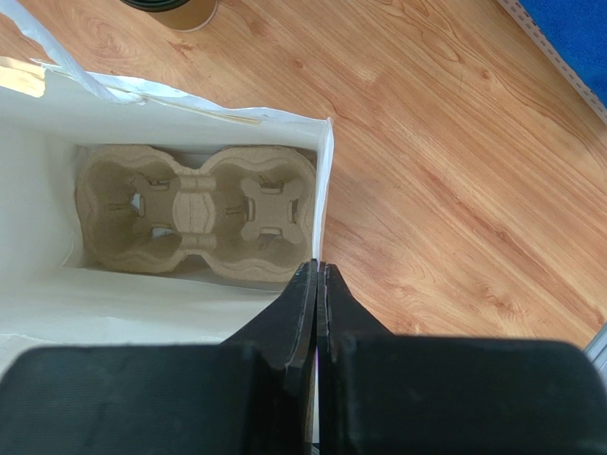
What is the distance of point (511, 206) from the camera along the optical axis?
0.402 meters

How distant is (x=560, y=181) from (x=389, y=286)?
203 millimetres

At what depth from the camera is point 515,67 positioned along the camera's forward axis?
392mm

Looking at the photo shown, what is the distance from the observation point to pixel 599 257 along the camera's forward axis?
407 millimetres

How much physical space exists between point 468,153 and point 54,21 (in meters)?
0.415

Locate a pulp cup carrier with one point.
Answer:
[197,213]

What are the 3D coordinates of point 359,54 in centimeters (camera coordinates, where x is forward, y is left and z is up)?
(39.0, -5.4, 16.8)

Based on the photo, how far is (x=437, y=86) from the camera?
0.393 metres

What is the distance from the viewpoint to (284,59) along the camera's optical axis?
1.279 ft

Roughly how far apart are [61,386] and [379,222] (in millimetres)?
382

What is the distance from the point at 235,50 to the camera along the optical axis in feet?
1.276

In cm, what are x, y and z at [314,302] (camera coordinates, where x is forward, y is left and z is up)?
(10.4, -0.3, -1.9)

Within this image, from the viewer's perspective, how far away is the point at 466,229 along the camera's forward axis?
404 mm

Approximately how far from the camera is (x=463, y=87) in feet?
1.290

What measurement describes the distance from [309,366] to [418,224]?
34.4cm
